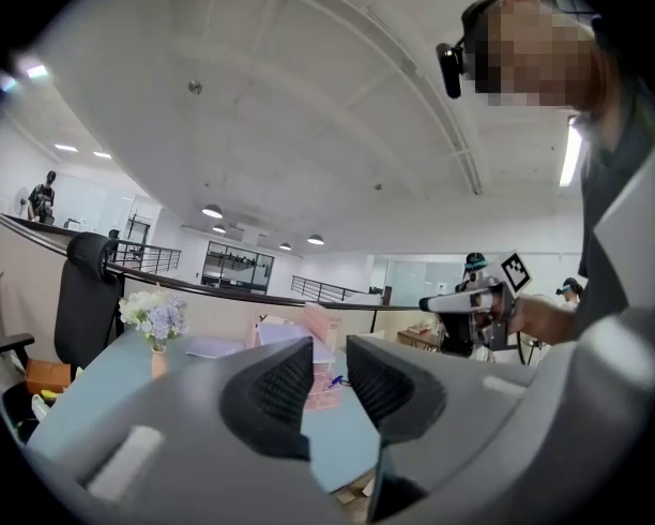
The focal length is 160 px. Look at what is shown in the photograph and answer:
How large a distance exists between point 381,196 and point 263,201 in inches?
136.90

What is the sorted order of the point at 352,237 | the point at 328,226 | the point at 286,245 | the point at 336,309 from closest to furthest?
the point at 336,309, the point at 352,237, the point at 328,226, the point at 286,245

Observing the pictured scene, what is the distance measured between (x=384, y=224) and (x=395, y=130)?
253.2 centimetres

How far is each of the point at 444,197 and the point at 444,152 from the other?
1.35 m

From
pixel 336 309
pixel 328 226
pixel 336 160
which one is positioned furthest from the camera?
pixel 328 226

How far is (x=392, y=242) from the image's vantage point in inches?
158.83

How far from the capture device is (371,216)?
457.0 centimetres

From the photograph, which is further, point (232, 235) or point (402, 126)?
point (232, 235)

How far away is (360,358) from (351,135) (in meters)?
3.12

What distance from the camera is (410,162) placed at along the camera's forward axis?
2.60 m

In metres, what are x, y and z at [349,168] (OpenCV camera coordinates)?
(0.469, -1.981, 3.091)

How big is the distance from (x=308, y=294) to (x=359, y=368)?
6.65 meters

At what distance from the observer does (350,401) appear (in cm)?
48.7

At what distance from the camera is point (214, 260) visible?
5.84 m

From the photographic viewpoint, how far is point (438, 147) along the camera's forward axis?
2055 mm

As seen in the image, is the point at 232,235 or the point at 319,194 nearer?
the point at 319,194

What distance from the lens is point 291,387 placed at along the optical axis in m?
0.07

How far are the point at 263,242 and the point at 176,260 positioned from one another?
366.1 centimetres

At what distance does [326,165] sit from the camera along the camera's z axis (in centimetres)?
307.4

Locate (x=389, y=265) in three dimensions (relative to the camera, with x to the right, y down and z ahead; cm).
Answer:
(220.3, 10.2, 556.2)

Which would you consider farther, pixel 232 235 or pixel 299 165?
pixel 232 235

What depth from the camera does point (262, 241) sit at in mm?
6681

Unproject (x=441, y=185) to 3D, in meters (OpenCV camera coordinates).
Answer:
(2.580, -1.712, 2.983)
